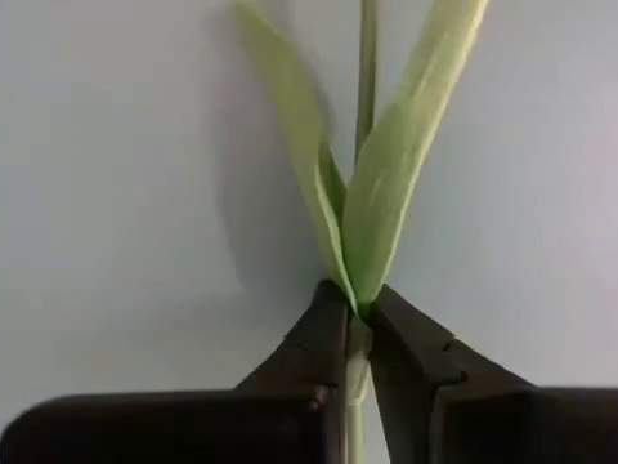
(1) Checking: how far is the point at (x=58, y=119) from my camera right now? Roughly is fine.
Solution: 98 millimetres
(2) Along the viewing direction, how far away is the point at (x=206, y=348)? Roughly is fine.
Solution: 109 millimetres
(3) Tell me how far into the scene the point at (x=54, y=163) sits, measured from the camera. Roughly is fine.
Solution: 100 millimetres
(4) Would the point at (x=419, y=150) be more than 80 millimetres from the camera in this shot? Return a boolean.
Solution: True
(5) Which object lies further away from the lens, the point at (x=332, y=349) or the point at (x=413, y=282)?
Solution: The point at (x=413, y=282)
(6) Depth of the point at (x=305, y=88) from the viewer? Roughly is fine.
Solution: 99 millimetres
